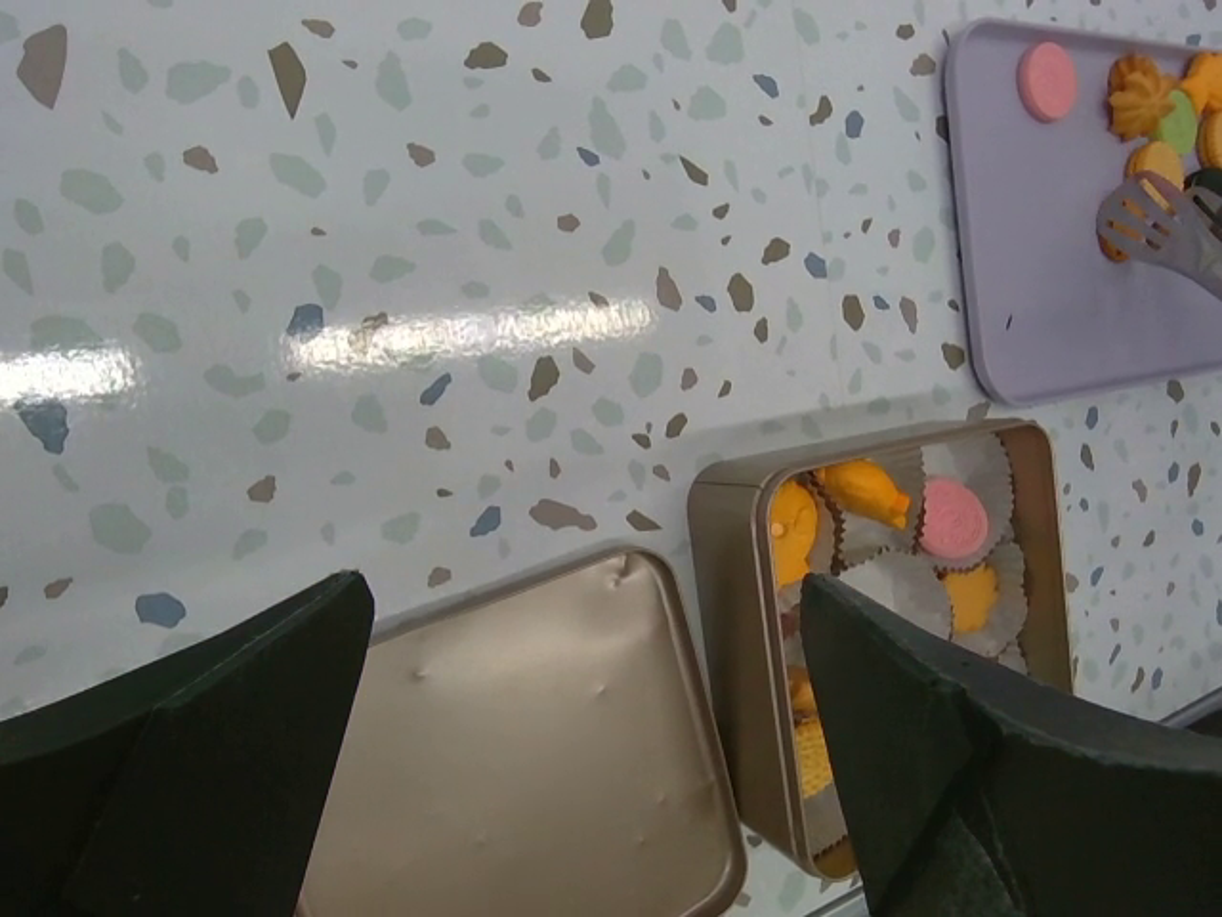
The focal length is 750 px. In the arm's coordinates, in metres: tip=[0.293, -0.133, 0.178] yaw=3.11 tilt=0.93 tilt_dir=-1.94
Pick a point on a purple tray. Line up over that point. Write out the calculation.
Purple tray: pixel (1062, 319)
Where the gripper would land: (429, 530)
Error right in the picture ≈ 0.386 m
Error up in the picture ≈ 0.122 m
Picture right, in the arm's axes = (cos(yaw), sin(yaw)) = (cos(3.11), sin(3.11)) = (-1.000, 0.032)
Picture up, in the arm's axes = (-sin(yaw), cos(yaw)) = (-0.032, -1.000)
Move = error right × picture right + error up × picture up = 0.386 × (-1.000, 0.032) + 0.122 × (-0.032, -1.000) = (-0.390, -0.110) m
Goal = tip + move = (0.293, -0.133) + (-0.390, -0.110) = (-0.097, -0.243) m
Distance to move = √((-0.390)² + (-0.110)²) = 0.405 m
Lined up to begin with (within 0.02 m)? 0.405 ≥ 0.02, so no
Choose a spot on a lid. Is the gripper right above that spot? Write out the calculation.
Lid: pixel (531, 768)
Where the gripper would land: (429, 530)
Error right in the picture ≈ 0.044 m
Error up in the picture ≈ -0.103 m
Picture right, in the arm's axes = (cos(yaw), sin(yaw)) = (cos(3.11), sin(3.11)) = (-1.000, 0.032)
Picture up, in the arm's axes = (-sin(yaw), cos(yaw)) = (-0.032, -1.000)
Move = error right × picture right + error up × picture up = 0.044 × (-1.000, 0.032) + (-0.103) × (-0.032, -1.000) = (-0.041, 0.104) m
Goal = tip + move = (0.293, -0.133) + (-0.041, 0.104) = (0.252, -0.029) m
Distance to move = √((-0.041)² + 0.104²) = 0.112 m
Lined up (within 0.02 m)? 0.112 ≥ 0.02, so no
